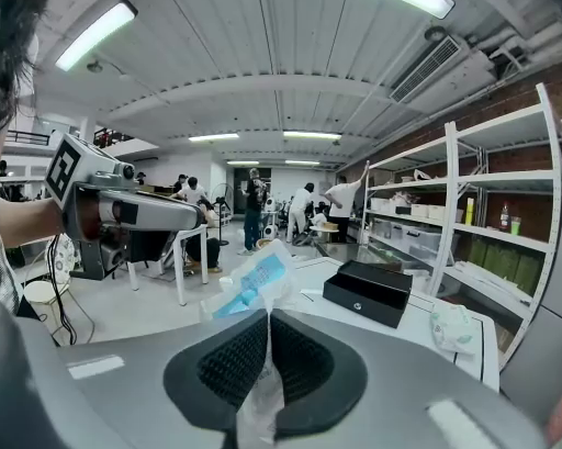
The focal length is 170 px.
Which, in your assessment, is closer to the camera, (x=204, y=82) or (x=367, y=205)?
(x=204, y=82)

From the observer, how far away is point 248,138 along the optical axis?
170.20 inches

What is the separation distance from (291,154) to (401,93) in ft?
12.665

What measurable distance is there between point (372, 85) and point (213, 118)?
3145mm

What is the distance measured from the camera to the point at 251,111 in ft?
9.808

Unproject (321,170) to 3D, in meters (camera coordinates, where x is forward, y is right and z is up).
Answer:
(5.404, 1.362, 1.812)

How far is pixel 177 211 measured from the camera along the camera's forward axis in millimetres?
150

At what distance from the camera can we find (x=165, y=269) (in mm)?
2122

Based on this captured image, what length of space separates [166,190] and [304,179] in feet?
13.352

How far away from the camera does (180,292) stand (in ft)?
4.642

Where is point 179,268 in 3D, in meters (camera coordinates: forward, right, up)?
(1.379, -0.956, -0.418)

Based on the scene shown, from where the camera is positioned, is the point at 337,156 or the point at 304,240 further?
the point at 337,156

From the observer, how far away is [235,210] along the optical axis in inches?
219.12

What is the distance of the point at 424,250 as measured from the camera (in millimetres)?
1447

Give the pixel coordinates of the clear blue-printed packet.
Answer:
[254,291]

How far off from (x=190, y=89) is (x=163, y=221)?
10.096 feet

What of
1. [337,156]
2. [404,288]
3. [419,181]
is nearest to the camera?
[404,288]

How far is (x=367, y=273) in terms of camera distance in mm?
539
